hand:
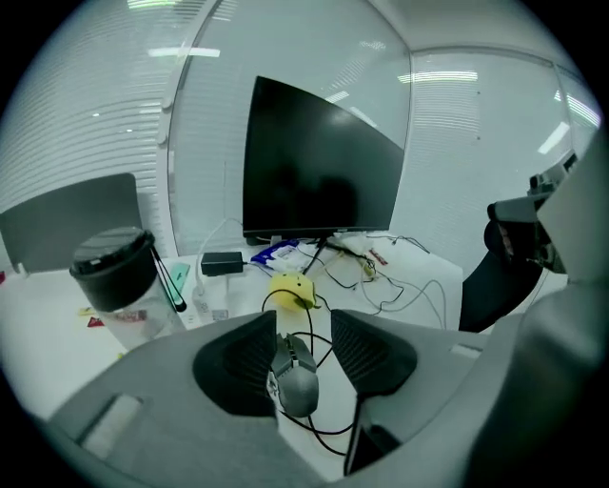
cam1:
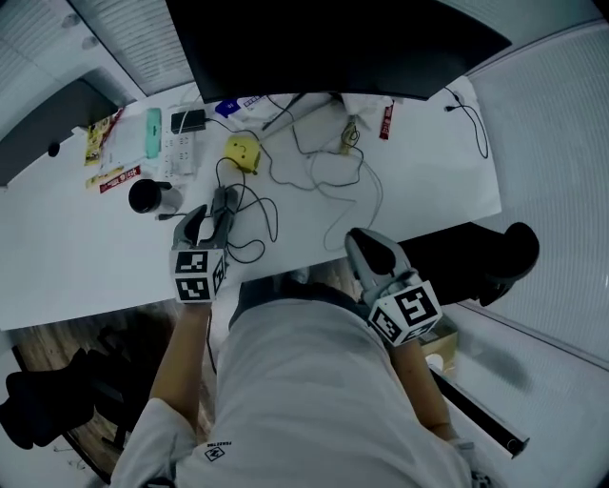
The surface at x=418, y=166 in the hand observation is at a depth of 78 cm.
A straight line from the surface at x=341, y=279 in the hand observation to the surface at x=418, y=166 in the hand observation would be 101 cm long.
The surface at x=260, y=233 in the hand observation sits 34 cm from the camera.
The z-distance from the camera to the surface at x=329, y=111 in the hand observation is 29 cm.
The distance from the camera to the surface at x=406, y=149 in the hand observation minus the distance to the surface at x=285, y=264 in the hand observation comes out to 43 cm.
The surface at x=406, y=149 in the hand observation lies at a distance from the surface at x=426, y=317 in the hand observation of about 112 cm.
